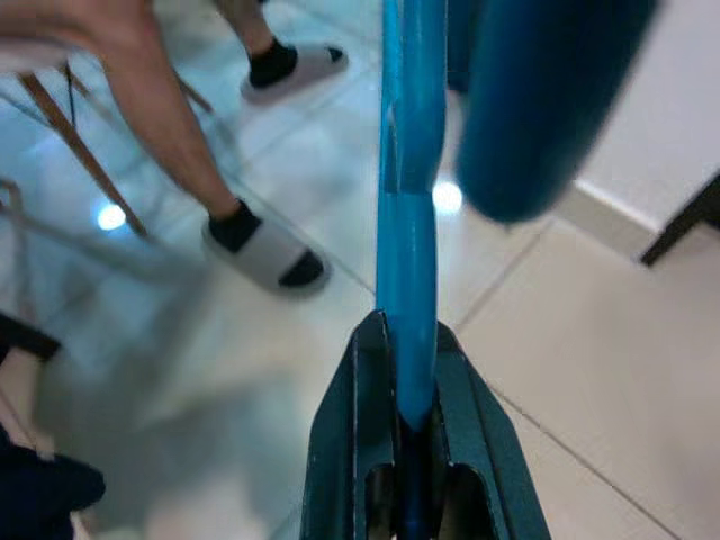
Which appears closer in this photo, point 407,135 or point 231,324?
point 407,135

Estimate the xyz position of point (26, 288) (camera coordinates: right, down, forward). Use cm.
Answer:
(-64.5, 4.5, 88.1)

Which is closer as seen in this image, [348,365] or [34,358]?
[348,365]

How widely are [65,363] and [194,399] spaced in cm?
25.3

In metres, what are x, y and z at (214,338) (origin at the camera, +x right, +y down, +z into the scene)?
(-0.262, 0.132, 0.824)

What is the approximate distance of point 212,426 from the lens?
771 millimetres

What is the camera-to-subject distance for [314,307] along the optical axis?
0.833m

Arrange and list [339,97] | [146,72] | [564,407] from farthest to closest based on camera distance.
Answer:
1. [339,97]
2. [564,407]
3. [146,72]

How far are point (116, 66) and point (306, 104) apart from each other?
1.819 feet

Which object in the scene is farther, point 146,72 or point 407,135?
point 146,72

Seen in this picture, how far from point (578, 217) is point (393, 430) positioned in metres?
0.890

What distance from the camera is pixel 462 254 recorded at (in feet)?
2.808

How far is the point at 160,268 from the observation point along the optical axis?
884 millimetres

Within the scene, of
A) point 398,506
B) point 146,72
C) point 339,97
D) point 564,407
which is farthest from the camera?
point 339,97

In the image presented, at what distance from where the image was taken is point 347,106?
3.441 ft

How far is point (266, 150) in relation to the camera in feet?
3.281

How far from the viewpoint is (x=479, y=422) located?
0.070m

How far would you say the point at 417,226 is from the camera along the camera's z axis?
0.237 ft

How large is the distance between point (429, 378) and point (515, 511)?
0.070 ft

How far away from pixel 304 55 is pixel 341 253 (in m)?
0.532

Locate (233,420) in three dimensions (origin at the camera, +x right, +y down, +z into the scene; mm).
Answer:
(-212, 263, 770)

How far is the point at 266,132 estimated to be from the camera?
102.5 cm

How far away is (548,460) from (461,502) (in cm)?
72.5
